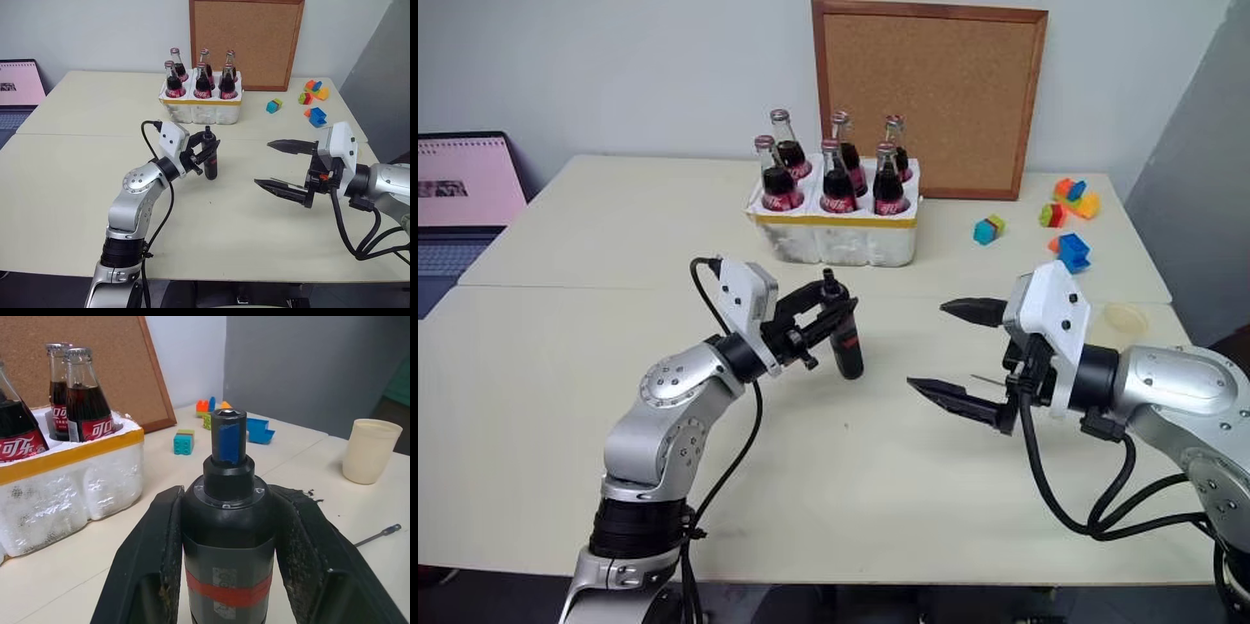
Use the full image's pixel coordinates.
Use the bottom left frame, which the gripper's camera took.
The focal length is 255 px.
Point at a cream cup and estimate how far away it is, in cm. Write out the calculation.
Pixel: (371, 450)
Opposite edges: (360, 483), (379, 420)
Size in pixels = √((379 − 360)² + (483 − 420)²) = 66 px
Physical size ≈ 9.9 cm
Depth = focal length × physical size / size in pixels = 255 × 9.9 / 66 = 38.2 cm
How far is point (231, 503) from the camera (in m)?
0.079
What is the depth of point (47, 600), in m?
0.213
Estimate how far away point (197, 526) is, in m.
0.079
